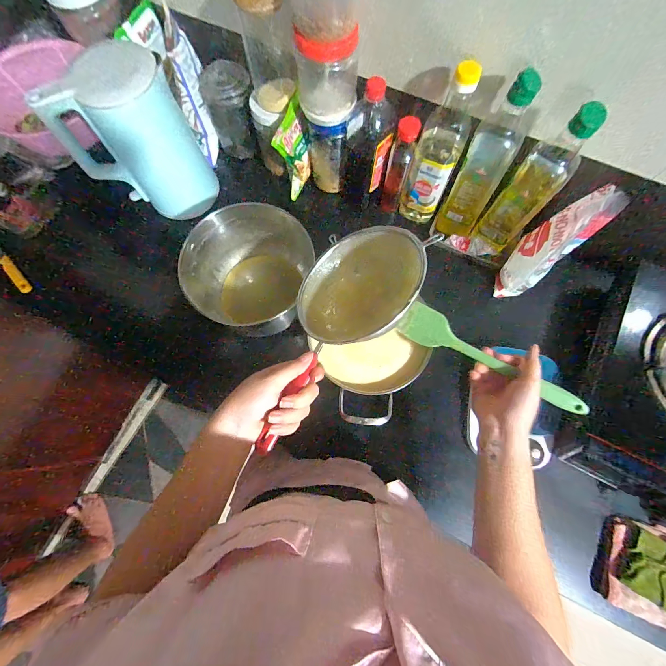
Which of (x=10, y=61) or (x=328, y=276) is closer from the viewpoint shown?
(x=328, y=276)

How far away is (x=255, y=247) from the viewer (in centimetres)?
68.0

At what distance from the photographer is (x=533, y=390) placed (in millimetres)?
389

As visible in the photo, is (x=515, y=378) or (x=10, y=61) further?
(x=10, y=61)

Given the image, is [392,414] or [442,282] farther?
[442,282]

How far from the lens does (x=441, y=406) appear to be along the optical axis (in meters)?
0.46

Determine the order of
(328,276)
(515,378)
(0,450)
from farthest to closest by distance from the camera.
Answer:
(0,450), (328,276), (515,378)

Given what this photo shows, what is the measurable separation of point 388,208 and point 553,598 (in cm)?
66.6

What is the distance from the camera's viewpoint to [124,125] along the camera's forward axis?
1.792ft

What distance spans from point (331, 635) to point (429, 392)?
0.34 metres

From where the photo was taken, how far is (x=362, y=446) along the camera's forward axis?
1.669 feet

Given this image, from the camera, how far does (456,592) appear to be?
0.23 meters

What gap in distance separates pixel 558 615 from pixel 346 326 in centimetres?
38.2

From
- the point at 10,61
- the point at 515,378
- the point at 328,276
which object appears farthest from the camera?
the point at 10,61

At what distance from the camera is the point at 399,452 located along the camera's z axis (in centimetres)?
48.4

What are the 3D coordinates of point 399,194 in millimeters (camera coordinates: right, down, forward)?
(137, -284, 649)

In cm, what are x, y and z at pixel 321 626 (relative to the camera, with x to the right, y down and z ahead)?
(-0.6, 17.1, 18.5)

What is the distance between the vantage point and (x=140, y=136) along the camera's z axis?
575mm

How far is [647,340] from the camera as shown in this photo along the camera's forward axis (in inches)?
20.40

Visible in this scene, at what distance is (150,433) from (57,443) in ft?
1.30

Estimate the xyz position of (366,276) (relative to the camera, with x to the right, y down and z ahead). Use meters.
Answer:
(0.047, -0.080, 0.445)

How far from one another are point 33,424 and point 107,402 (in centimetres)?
23.9

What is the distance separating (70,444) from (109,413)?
0.472ft
